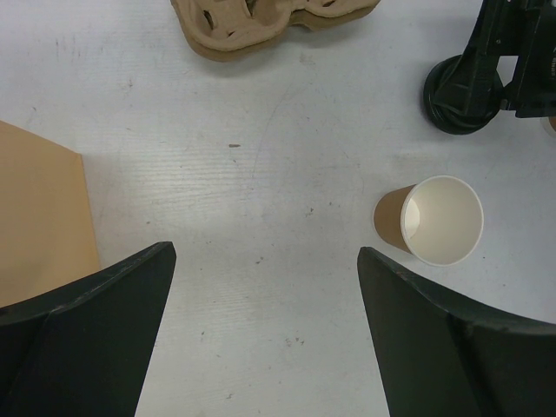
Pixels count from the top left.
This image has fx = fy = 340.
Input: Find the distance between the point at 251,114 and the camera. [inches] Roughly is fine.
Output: approximately 15 in
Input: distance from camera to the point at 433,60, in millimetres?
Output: approximately 418 mm
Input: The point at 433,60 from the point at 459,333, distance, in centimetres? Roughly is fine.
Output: approximately 44 cm
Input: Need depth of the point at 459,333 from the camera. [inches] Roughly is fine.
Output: approximately 3 in
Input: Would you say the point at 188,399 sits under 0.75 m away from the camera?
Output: yes
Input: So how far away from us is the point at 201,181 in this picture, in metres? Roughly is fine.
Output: approximately 0.37 m
